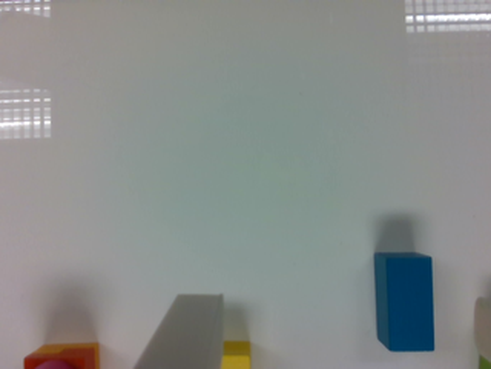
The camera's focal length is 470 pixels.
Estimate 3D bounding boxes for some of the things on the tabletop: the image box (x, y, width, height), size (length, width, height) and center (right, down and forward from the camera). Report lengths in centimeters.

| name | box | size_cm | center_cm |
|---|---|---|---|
| blue rectangular block | [374, 252, 60, 100] | [6.1, 3.2, 2.9] | [10.4, 7.5, 31.5] |

